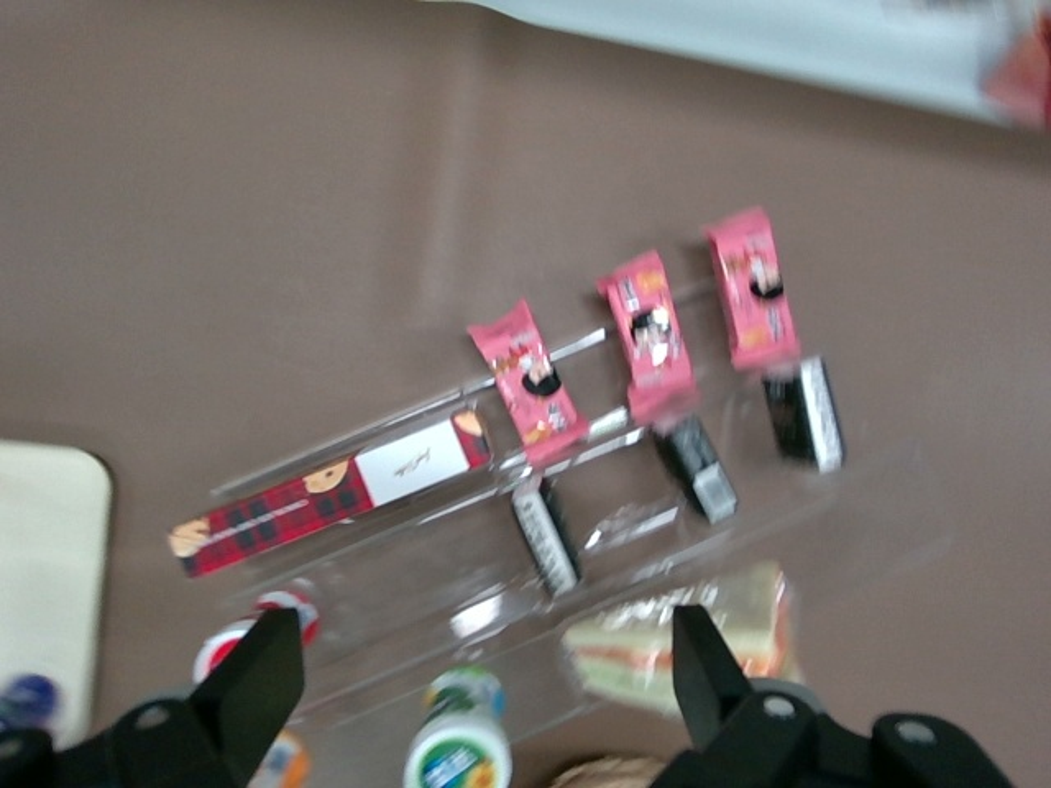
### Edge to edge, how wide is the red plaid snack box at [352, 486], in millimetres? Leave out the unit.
39

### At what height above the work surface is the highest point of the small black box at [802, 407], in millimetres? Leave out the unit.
144

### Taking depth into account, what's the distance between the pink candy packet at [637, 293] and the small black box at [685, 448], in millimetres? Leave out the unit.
144

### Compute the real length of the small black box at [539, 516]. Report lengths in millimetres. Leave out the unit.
80

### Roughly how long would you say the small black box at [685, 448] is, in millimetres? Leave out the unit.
73

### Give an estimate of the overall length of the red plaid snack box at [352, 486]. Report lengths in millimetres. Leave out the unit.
235

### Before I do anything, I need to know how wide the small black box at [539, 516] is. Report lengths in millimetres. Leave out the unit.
29

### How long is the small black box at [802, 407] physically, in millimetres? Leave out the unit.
74

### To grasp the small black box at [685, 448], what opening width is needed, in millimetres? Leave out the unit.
31

